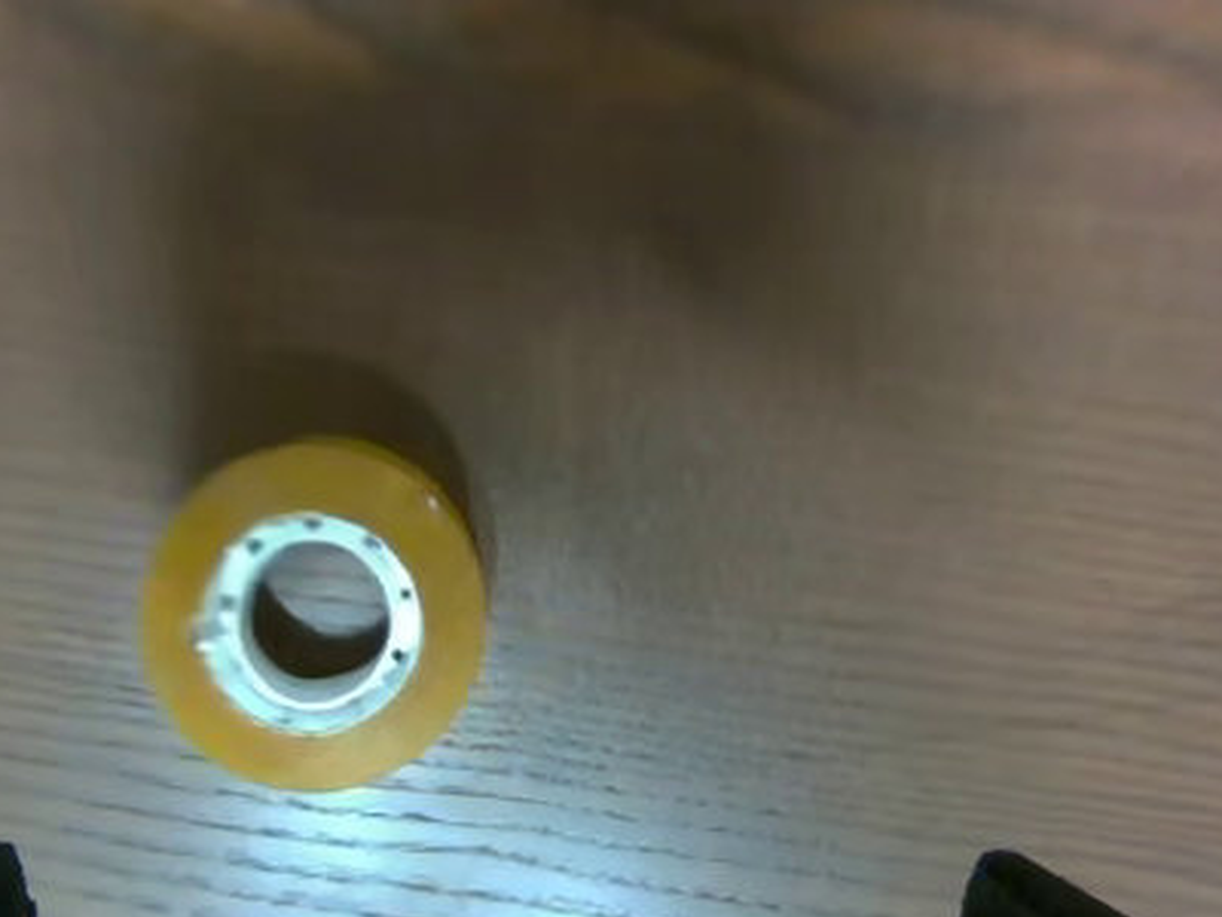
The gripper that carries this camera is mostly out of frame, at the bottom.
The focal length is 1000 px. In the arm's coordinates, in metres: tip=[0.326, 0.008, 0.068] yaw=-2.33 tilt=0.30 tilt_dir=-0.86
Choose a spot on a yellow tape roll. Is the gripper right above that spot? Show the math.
Yellow tape roll: pixel (313, 735)
Spot straight below the gripper: (465, 702)
Gap right in the image ≈ -0.023 m
Gap up in the image ≈ -0.004 m
Image right, in the arm's axes = (cos(yaw), sin(yaw)) = (cos(-2.33), sin(-2.33)) = (-0.688, -0.725)
Image up, in the arm's axes = (-sin(yaw), cos(yaw)) = (0.725, -0.688)
Move = gap right × image right + gap up × image up = -0.023 × (-0.688, -0.725) + (-0.004) × (0.725, -0.688) = (0.013, 0.019) m
Target = tip + move = (0.326, 0.008) + (0.013, 0.019) = (0.339, 0.027) m
Distance to move = √(0.013² + 0.019²) = 0.023 m
Lined up (within 0.02 m)? 0.023 ≥ 0.02, so no
